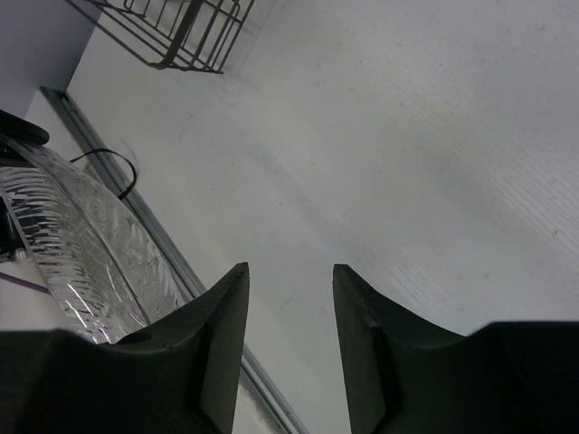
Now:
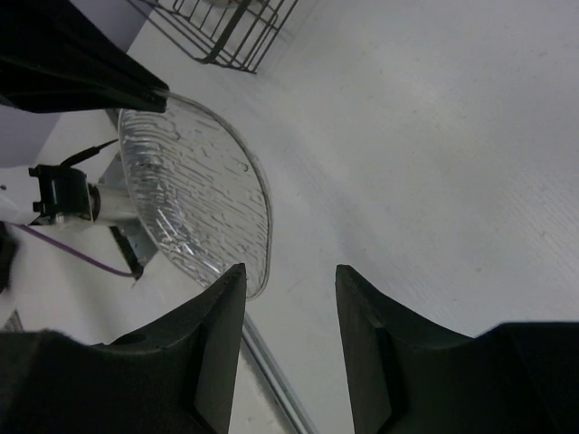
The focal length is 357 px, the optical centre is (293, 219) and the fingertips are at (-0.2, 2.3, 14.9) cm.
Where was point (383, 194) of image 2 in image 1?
[374, 199]
